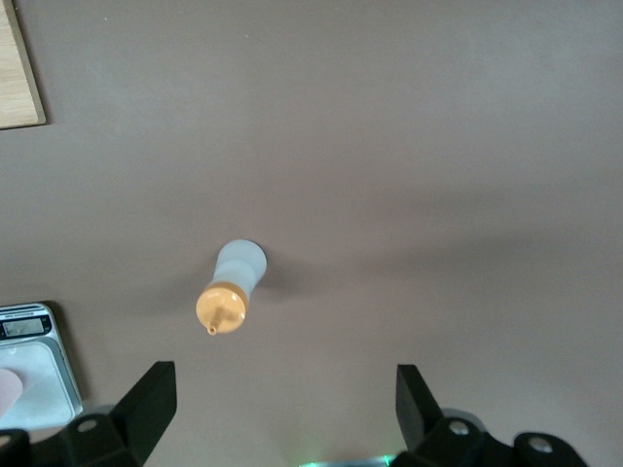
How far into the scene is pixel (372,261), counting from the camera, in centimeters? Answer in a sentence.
I'd say 56.3 cm.
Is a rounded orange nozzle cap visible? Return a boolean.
true
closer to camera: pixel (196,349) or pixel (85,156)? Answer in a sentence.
That's pixel (85,156).
